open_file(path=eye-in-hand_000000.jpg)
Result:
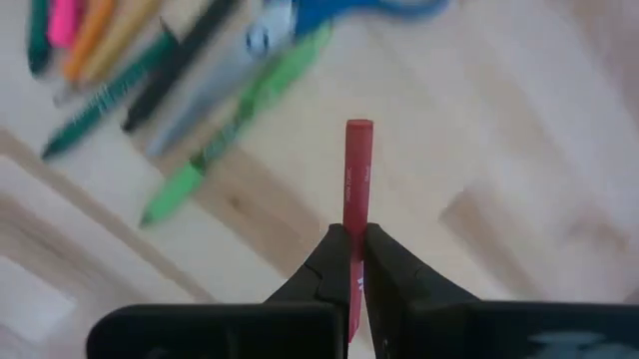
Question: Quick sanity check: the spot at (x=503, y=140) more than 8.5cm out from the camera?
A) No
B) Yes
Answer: B

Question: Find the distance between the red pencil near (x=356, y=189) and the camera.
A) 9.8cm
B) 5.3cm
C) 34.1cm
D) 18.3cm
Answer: A

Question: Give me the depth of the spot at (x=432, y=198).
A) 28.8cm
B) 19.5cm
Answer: B

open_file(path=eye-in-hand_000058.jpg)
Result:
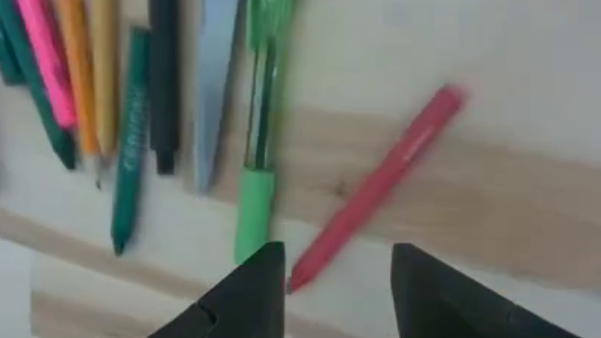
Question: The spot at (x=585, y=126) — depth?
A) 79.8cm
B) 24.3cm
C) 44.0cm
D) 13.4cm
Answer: D

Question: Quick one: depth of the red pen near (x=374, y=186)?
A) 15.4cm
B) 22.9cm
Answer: A

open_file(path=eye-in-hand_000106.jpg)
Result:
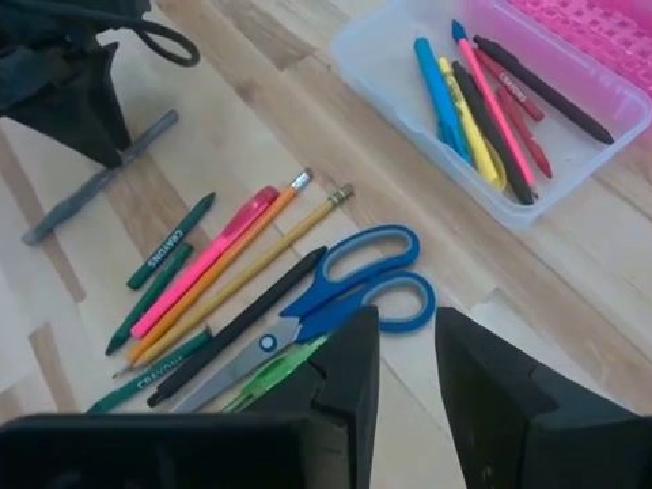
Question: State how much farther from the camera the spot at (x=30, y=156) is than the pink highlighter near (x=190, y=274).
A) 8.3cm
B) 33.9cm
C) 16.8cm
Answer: A

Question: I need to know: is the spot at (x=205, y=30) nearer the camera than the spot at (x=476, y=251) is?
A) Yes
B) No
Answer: B

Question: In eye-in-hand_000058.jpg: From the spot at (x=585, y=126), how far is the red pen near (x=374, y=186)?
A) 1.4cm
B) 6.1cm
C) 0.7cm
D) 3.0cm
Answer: B

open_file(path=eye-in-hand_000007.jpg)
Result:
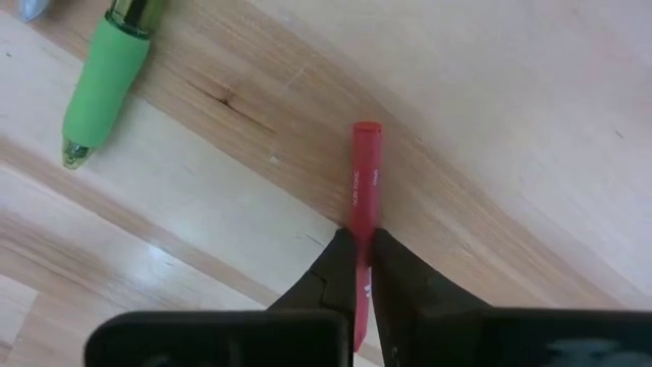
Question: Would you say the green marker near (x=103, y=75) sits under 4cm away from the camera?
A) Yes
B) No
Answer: B

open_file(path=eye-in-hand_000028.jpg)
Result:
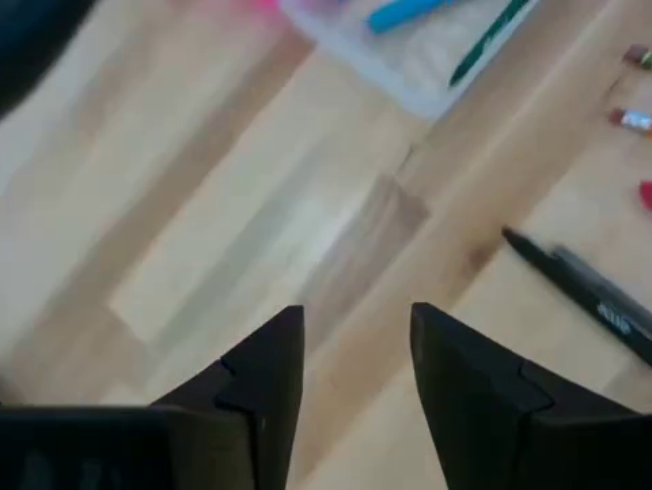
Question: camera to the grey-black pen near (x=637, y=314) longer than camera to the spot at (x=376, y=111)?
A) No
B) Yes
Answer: A

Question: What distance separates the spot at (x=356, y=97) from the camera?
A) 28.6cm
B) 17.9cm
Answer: A

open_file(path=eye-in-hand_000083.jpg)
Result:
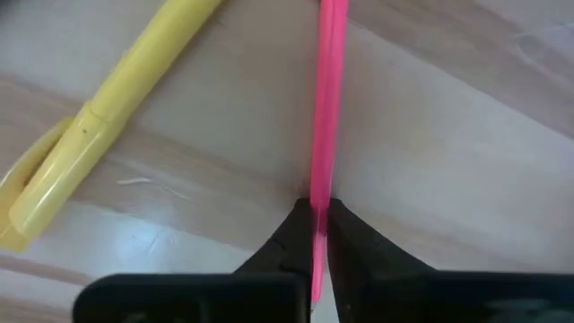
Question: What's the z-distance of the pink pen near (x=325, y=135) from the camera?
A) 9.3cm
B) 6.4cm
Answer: A

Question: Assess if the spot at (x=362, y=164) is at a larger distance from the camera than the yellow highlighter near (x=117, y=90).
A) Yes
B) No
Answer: A

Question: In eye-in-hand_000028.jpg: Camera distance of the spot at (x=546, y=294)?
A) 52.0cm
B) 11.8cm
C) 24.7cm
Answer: C

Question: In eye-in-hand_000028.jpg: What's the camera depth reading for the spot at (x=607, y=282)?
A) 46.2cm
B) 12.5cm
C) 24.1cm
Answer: C

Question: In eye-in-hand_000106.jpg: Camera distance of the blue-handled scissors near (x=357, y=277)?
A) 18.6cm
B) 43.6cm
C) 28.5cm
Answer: C

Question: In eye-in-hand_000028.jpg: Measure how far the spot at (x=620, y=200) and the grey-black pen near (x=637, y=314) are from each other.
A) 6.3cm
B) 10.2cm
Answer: A

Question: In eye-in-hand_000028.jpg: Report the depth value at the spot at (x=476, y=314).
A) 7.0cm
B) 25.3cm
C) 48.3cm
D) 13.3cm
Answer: B

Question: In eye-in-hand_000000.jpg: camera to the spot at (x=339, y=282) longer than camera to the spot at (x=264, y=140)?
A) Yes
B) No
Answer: B

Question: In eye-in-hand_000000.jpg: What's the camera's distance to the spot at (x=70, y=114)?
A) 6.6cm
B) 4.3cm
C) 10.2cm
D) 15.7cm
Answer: D

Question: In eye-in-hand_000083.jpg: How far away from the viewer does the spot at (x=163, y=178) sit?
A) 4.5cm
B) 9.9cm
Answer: B

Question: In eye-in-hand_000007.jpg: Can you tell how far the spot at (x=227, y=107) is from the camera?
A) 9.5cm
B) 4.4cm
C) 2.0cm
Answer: A

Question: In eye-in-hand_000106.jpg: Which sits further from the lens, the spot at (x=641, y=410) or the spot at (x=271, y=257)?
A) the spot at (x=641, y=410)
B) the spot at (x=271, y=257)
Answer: B

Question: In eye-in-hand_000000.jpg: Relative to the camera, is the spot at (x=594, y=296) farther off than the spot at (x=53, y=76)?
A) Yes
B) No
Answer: A

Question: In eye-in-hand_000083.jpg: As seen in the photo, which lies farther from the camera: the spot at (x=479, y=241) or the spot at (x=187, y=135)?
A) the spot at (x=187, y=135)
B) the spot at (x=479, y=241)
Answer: B

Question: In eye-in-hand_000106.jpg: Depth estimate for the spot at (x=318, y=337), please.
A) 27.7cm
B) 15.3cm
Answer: A

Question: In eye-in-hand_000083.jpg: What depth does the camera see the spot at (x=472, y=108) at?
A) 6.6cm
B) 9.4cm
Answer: B

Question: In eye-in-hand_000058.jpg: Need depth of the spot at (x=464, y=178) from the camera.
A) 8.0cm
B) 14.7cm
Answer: B

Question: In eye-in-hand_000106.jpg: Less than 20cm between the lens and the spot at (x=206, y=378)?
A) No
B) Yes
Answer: A

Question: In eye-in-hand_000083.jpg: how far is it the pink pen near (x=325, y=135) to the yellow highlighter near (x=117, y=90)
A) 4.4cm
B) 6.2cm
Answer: B

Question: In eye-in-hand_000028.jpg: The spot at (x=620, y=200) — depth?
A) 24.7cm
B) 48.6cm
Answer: A

